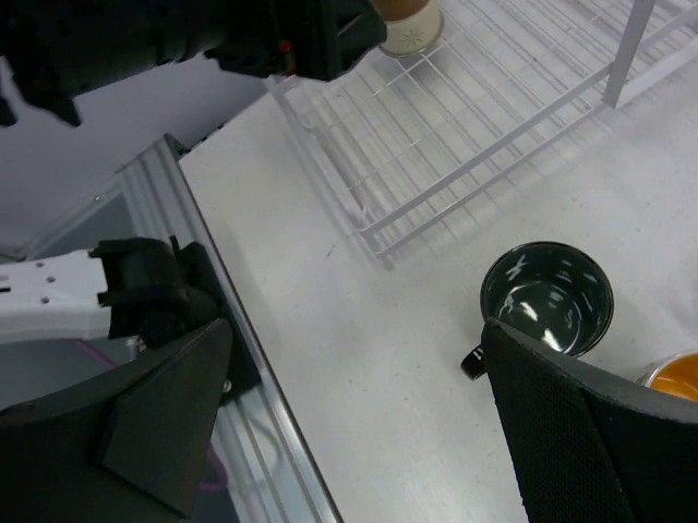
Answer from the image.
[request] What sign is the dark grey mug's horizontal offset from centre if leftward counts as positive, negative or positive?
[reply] negative
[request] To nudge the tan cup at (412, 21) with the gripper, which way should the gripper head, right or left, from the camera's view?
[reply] right
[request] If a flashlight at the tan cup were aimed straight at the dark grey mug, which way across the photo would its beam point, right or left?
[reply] right
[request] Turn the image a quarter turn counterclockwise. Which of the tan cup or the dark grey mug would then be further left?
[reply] the tan cup
